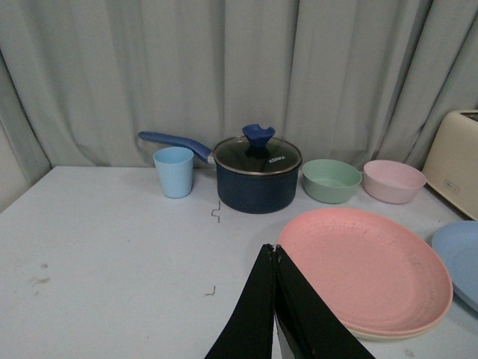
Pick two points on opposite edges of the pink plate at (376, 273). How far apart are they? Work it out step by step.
Real size ~ 22.9 cm
Edges: (325, 208), (423, 331)
Size in pixels = sqrt((423 - 325)**2 + (331 - 208)**2) = 157 px
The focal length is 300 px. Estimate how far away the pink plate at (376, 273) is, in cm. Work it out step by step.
Depth = focal length * real size / size in pixels = 300 * 22.9 / 157 = 43.8 cm
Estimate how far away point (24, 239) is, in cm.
48.8
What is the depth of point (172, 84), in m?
0.567
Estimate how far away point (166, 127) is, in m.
0.620
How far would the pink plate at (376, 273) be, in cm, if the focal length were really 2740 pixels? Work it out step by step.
Depth = focal length * real size / size in pixels = 2740 * 22.9 / 157 = 399.7 cm
